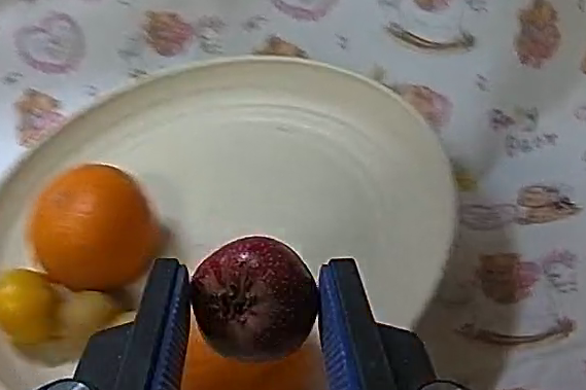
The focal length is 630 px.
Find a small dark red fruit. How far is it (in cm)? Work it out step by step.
Pixel: (255, 299)
Edges: (231, 241), (278, 358)
Apparent span = √((278 - 231)² + (358 - 241)²) = 126 px
True span ≈ 2.5 cm
Depth = focal length · true span / apparent span = 630 · 2.5 / 126 = 12.5 cm
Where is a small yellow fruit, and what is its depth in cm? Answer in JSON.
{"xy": [22, 294], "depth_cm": 20.9}
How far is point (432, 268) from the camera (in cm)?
19.0
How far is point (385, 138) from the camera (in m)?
0.255
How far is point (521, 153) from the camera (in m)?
0.287
